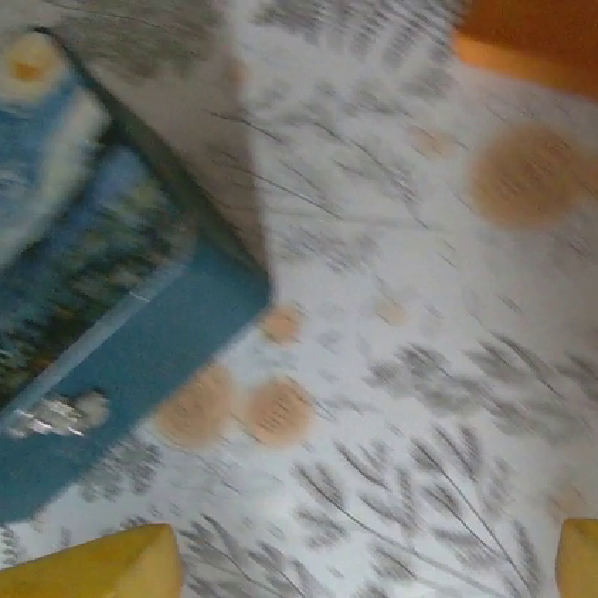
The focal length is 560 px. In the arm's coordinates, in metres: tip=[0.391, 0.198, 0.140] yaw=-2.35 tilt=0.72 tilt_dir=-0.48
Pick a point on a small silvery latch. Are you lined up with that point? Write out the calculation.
Small silvery latch: at (61, 414)
Going straight down, the gripper lands at: (450, 509)
Error right in the image ≈ -0.131 m
Error up in the image ≈ 0.035 m
Image right, in the arm's axes = (cos(yaw), sin(yaw)) = (cos(-2.35), sin(-2.35)) = (-0.703, -0.711)
Image up, in the arm's axes = (-sin(yaw), cos(yaw)) = (0.711, -0.703)
Move = error right · image right + error up · image up = -0.131 · (-0.703, -0.711) + 0.035 · (0.711, -0.703) = (0.117, 0.069) m
Target = tip + move = (0.391, 0.198) + (0.117, 0.069) = (0.508, 0.267) m
Length of the move = √(0.117² + 0.069²) = 0.136 m
Lined up (within 0.02 m)? 0.136 ≥ 0.02, so no
